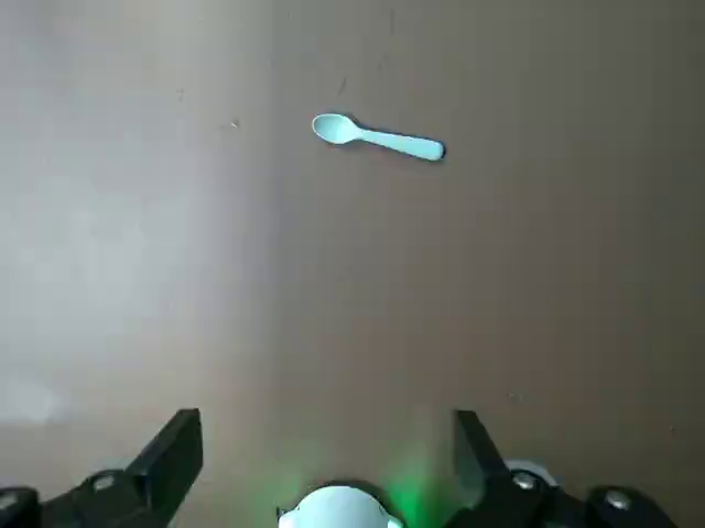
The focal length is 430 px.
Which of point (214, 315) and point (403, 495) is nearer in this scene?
point (214, 315)

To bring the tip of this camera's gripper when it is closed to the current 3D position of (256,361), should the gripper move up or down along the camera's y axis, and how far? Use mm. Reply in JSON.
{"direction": "down", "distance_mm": 78}

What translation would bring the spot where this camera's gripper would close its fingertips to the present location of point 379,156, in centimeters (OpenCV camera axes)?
(4.0, -18.8, 36.3)

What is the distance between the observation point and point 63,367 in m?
0.605

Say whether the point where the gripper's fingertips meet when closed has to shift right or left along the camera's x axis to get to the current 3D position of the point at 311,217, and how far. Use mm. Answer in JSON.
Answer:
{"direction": "left", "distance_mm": 45}

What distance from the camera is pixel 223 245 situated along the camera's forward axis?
1.814 ft

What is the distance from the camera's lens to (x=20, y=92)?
51.8cm

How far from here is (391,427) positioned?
0.604 meters

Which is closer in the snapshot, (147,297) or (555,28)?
(555,28)

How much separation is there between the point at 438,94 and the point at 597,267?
11.63 inches

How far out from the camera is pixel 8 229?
0.560m

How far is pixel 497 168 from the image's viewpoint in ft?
1.692

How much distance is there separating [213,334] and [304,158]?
0.881ft

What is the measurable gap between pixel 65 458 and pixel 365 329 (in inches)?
19.74

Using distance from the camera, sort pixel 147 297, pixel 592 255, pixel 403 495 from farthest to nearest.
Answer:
pixel 403 495
pixel 147 297
pixel 592 255

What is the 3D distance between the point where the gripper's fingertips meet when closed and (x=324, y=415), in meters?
0.477

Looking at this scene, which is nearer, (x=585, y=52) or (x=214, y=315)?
(x=585, y=52)

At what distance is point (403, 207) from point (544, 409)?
345mm

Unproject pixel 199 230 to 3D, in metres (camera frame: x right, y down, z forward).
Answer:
(-0.199, -0.046, 0.549)

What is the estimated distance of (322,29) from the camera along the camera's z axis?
0.488m

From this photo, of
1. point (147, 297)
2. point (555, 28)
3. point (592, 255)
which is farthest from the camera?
point (147, 297)

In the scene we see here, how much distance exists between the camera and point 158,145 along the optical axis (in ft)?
1.725

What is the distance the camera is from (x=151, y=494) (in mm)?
106

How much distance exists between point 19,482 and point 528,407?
772 millimetres

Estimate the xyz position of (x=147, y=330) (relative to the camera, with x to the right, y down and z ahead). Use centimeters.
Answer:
(-28.5, 8.9, 58.6)

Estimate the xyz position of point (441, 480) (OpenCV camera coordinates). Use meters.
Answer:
(0.128, 0.314, 0.621)

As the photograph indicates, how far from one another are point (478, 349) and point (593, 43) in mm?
390
